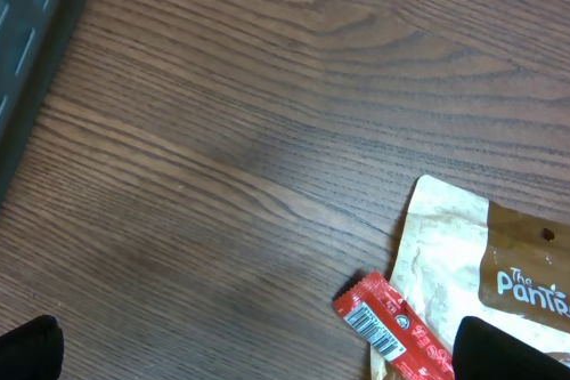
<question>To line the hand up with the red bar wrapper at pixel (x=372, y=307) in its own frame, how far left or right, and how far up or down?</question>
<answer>6.7 cm to the right; 6.9 cm down</answer>
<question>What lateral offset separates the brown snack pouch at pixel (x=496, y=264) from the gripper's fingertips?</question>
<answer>13.6 cm to the right</answer>
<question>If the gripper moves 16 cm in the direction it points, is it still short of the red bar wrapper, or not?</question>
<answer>no</answer>
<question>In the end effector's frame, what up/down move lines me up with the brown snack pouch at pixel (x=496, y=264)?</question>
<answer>4.7 cm down</answer>
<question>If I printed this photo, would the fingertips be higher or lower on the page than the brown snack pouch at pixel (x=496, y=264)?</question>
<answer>lower</answer>
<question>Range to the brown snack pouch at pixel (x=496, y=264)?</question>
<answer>20.5 cm</answer>
